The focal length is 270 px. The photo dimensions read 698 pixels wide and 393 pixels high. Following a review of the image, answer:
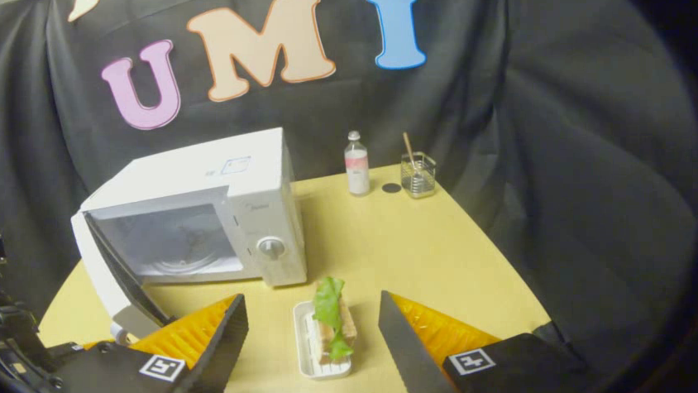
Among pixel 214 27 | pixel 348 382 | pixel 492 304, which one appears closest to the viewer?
pixel 348 382

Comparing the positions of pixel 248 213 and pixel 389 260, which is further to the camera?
pixel 389 260

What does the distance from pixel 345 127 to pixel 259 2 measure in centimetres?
48.8

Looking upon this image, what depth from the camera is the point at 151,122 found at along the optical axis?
0.622 m

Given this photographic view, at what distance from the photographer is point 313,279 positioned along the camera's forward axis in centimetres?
49.5

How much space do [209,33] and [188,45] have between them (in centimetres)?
7.1

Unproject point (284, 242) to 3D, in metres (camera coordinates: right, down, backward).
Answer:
(-0.101, 0.082, -0.407)

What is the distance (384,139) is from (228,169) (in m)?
0.530

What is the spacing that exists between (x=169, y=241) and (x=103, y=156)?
51.9 centimetres

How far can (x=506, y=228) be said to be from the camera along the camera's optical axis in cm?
98.8

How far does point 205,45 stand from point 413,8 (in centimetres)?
60.1

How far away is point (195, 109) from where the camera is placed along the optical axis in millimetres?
635

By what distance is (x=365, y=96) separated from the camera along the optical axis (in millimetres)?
717

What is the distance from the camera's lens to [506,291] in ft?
1.360

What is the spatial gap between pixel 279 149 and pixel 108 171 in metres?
0.746

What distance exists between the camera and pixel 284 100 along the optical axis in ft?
2.221

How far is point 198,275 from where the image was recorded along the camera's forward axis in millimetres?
458

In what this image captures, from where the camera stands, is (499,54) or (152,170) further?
(499,54)

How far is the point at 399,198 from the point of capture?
72.3cm

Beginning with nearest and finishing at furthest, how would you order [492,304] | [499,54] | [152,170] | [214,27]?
[492,304], [152,170], [214,27], [499,54]

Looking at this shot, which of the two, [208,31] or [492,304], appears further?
[208,31]

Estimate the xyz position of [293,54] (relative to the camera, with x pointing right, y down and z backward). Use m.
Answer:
(-0.133, -0.426, -0.599)

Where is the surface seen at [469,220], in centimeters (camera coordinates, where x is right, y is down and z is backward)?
(29.9, 6.7, -60.9)
